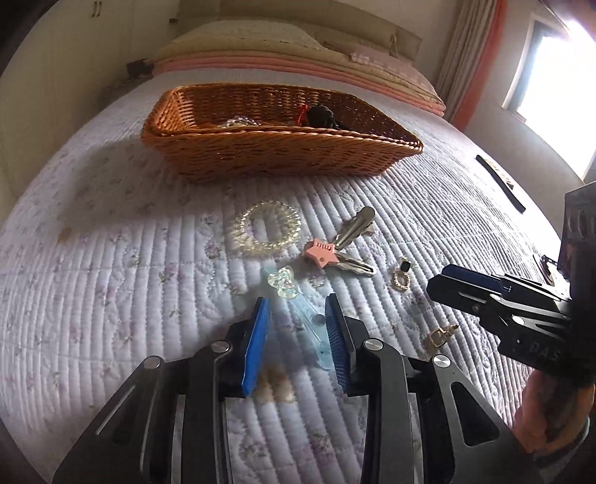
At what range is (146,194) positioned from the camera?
17.1cm

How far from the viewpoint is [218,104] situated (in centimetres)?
25.1

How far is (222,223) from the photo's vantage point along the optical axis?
0.17m

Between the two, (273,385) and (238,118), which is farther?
(238,118)

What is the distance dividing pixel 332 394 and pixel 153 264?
0.448 ft

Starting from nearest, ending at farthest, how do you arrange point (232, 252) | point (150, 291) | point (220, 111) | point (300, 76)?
point (150, 291)
point (232, 252)
point (220, 111)
point (300, 76)

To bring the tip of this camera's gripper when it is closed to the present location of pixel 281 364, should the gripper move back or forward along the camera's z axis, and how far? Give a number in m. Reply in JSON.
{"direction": "back", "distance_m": 0.019}

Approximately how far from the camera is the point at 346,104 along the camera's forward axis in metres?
0.31

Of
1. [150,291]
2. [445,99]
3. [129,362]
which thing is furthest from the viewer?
[445,99]

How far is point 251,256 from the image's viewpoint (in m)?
0.15

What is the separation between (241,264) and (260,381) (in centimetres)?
7.6

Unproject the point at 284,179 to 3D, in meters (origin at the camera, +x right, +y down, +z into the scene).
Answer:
(-0.014, -0.065, 0.216)

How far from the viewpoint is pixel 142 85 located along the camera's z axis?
0.48 metres

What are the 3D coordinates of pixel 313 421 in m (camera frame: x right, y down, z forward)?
(0.008, 0.091, 0.093)

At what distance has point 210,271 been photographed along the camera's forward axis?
13.9 cm

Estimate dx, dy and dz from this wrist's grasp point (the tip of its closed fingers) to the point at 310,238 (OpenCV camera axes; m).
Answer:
(0.010, -0.041, 0.044)

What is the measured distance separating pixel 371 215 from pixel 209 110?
24.6cm

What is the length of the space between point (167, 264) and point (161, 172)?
0.386ft

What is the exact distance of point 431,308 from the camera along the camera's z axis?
15.3 centimetres

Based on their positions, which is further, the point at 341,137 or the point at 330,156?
the point at 330,156

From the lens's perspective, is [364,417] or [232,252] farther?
[232,252]

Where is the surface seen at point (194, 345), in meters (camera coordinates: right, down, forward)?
(-0.056, 0.054, 0.107)

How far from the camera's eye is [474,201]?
0.31 m

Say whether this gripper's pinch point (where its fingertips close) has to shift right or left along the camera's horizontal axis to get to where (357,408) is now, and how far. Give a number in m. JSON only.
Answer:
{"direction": "right", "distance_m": 0.033}

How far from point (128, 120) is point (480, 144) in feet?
7.45

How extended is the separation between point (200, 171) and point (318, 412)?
193 mm

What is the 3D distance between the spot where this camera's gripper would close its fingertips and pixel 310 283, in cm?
2.3
